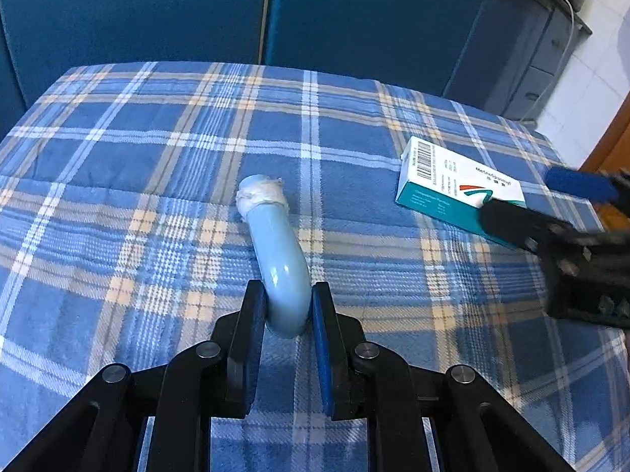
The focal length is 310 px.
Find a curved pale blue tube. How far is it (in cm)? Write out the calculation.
Location: (276, 248)
Edge pixels: (256, 260), (301, 248)
Size in the image = sqrt((301 - 256)**2 + (260 - 248)**2) = 47 px
Actual size ~ 1.8 cm
Distance = focal length * actual size / size in the image = 310 * 1.8 / 47 = 11.9 cm
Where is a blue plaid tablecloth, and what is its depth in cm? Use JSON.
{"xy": [147, 147], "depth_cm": 17.7}
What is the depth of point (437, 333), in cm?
12.4
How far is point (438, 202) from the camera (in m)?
0.16
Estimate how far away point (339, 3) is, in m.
0.40
